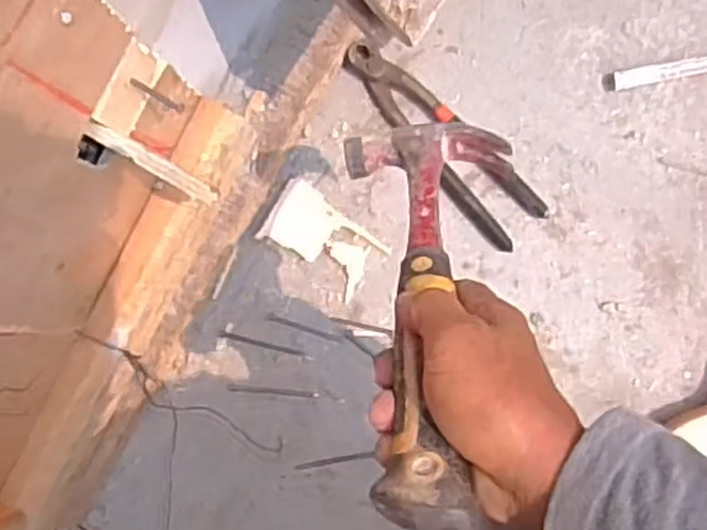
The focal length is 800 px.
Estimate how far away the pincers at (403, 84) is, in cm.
70.7
